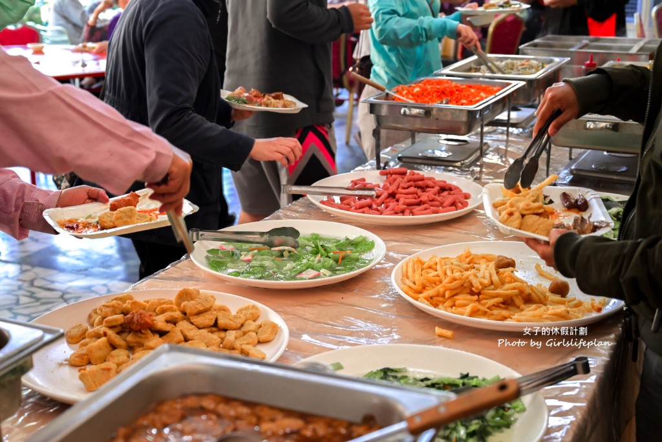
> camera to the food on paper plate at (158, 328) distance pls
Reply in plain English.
It's roughly 1.62 metres from the lens.
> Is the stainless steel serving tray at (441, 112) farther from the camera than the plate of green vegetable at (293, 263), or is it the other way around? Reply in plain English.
That's the stainless steel serving tray.
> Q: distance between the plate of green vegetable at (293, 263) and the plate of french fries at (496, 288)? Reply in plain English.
Close to 0.40 metres.
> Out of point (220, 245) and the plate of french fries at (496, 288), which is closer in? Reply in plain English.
The plate of french fries at (496, 288) is nearer the lens.
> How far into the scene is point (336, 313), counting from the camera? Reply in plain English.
The camera is 1.80 metres from point (336, 313).
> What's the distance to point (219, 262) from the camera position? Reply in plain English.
Maybe 1.98 metres.
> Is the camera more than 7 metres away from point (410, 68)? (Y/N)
N
